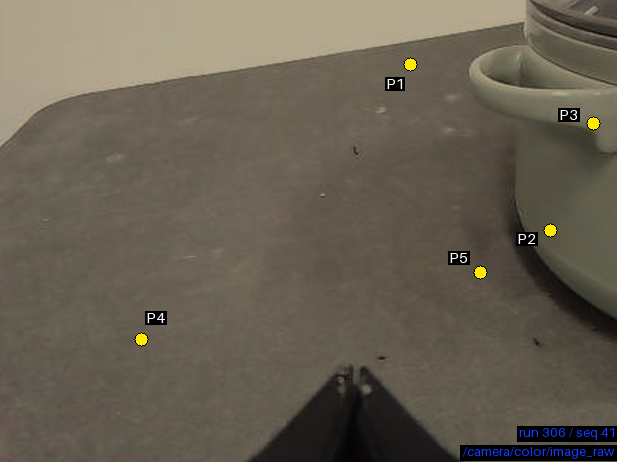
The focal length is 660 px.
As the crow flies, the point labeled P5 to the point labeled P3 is 13.1 cm.
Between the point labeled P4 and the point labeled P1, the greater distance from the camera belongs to the point labeled P1.
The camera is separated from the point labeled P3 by 23.9 cm.
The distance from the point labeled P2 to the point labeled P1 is 42.2 cm.
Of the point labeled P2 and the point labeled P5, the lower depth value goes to the point labeled P2.
